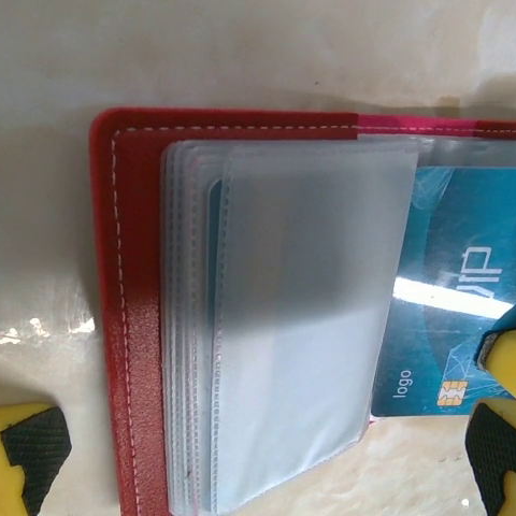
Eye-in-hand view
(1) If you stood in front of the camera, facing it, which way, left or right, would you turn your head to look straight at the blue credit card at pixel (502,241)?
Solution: left
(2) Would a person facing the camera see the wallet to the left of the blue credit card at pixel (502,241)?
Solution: no
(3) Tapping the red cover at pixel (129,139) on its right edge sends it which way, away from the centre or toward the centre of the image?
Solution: away from the centre
